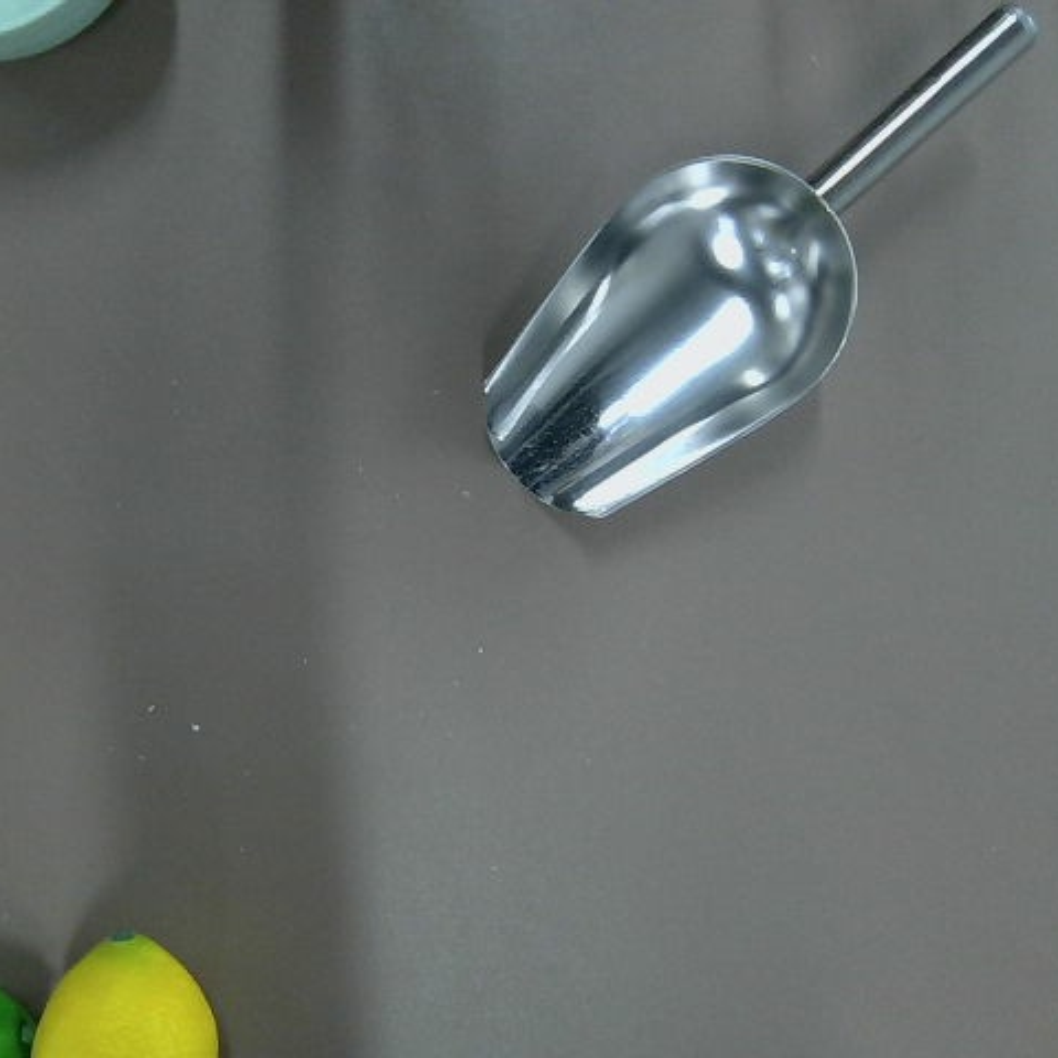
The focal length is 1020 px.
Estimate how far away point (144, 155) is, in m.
0.412
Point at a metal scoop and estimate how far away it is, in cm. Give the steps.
Pixel: (673, 331)
Edge pixels: (692, 161), (850, 328)
Size in pixels = sqrt((850 - 692)^2 + (328 - 161)^2) = 230 px
Actual size ≈ 8.3 cm
Distance = focal length * actual size / size in pixels = 1020 * 8.3 / 230 = 36.8 cm
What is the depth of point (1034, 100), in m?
0.406
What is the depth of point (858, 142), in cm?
36.4
